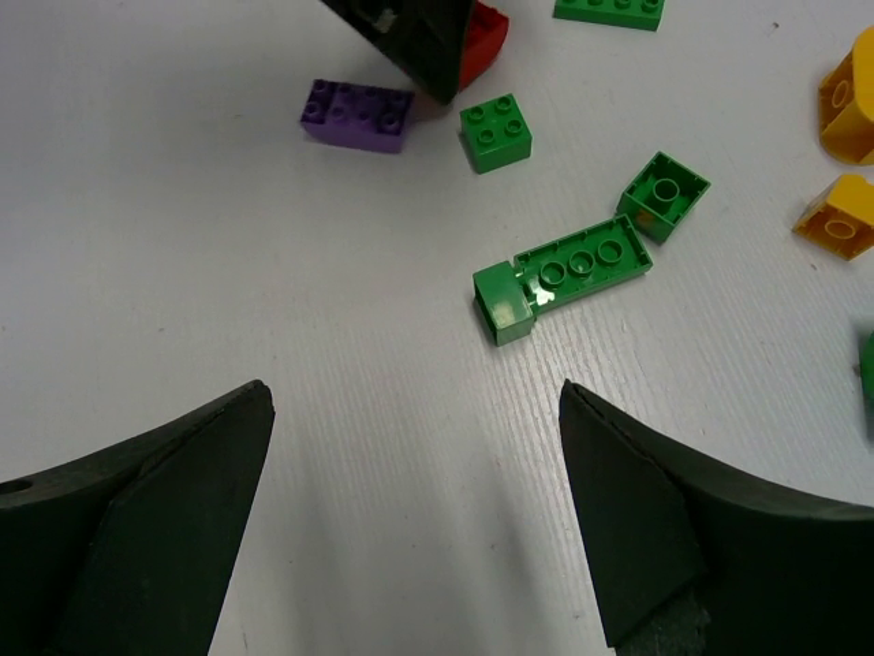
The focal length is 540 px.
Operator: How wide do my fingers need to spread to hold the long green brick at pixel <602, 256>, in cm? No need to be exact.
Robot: 3
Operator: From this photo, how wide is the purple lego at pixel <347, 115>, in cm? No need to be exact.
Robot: 3
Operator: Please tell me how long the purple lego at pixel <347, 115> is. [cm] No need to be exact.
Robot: 6
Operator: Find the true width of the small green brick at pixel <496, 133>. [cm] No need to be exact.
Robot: 3
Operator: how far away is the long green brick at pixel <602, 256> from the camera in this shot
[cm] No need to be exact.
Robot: 28
